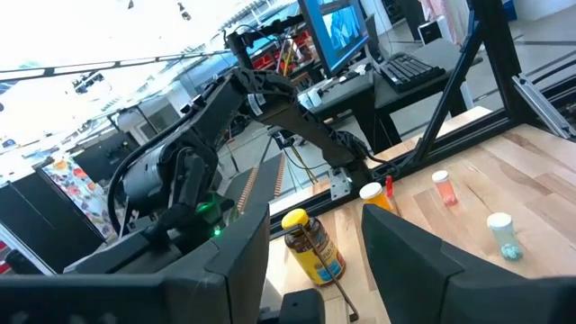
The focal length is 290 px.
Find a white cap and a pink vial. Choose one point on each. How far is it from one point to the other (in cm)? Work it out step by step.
White cap: pixel (371, 190), depth ≈ 57.8 cm
Pink vial: pixel (441, 179), depth ≈ 51.6 cm
Difference in the image plane ≈ 11.1 cm
Depth difference = 57.8 − 51.6 = 6.2 cm
Total distance = √(difference in the image plane² + depth difference²) = √(11.1² + 6.2²) = 12.7 cm
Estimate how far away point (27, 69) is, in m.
3.438
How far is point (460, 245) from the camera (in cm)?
44.3
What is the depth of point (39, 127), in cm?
376.6
